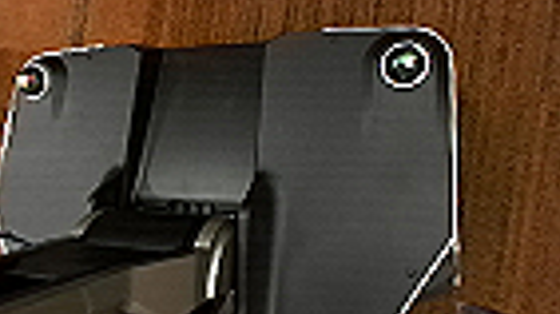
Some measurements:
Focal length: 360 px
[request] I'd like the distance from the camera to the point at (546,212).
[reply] 0.58 metres
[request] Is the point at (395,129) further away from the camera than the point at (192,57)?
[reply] No
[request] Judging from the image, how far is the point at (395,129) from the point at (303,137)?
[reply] 0.10 metres
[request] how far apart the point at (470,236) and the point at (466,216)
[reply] 0.03 metres
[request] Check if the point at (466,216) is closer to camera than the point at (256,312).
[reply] No
